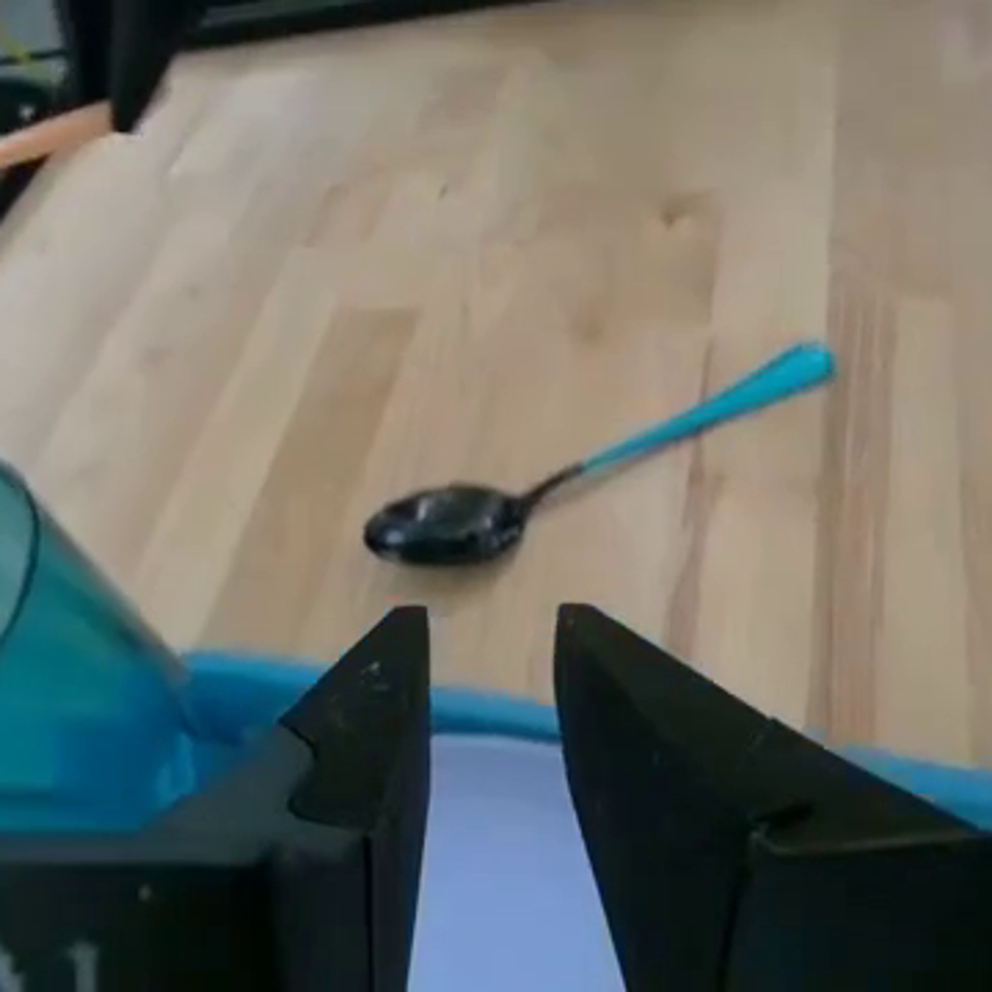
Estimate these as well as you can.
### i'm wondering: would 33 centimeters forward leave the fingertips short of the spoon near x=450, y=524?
no

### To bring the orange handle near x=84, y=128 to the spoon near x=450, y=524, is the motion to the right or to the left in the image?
right

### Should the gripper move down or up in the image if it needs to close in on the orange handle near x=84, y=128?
up

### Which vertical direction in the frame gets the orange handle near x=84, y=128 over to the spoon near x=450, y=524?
down

